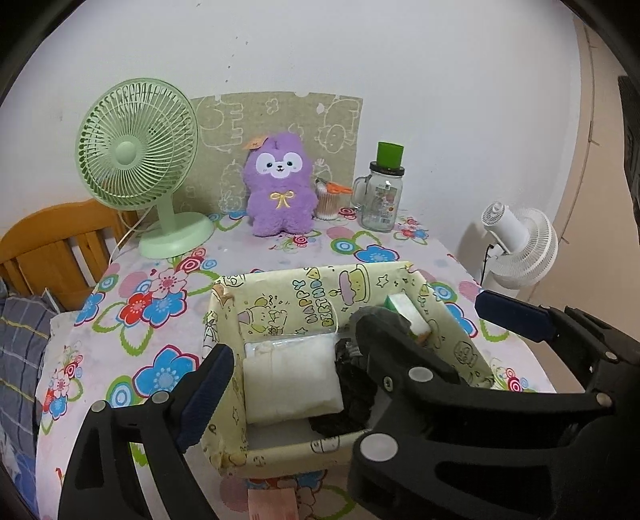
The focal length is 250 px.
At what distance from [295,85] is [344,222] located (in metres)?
0.33

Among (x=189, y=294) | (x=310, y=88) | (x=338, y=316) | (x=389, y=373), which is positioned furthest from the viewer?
(x=310, y=88)

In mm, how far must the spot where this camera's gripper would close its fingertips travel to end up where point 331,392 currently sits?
67

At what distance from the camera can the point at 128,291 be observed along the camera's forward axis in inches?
12.28

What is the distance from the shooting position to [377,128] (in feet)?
1.64

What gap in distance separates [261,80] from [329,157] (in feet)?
0.81

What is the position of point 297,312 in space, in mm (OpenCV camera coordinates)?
(-25, 32, 238)

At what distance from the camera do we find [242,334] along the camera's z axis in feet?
0.79

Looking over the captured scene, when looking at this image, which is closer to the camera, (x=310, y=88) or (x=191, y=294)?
(x=191, y=294)

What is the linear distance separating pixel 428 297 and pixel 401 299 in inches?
1.05

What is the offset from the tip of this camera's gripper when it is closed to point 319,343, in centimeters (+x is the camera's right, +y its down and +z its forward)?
(-0.2, 1.9, 7.4)

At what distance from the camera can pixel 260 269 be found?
37.9cm

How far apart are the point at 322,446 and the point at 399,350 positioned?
0.07 m

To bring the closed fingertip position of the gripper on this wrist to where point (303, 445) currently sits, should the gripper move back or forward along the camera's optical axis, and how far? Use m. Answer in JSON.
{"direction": "back", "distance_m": 0.026}

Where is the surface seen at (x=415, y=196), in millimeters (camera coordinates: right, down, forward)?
(260, -235, 632)

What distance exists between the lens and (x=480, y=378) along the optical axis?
5.77 inches

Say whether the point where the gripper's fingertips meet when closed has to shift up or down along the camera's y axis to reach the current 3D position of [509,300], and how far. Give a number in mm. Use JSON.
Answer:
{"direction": "up", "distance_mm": 22}

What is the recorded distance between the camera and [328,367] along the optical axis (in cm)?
18.7

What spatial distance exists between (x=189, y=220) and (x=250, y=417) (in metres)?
0.44

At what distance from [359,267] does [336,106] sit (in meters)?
0.43

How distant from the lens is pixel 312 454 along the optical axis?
10.1 centimetres

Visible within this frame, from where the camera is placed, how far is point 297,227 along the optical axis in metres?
0.46

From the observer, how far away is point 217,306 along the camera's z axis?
18.2 cm

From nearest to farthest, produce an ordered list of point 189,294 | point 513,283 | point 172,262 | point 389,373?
point 389,373
point 189,294
point 172,262
point 513,283

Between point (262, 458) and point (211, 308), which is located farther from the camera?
point (211, 308)

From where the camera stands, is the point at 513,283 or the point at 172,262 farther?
the point at 513,283

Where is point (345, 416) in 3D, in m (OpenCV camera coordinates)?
(0.019, 0.110, 0.177)
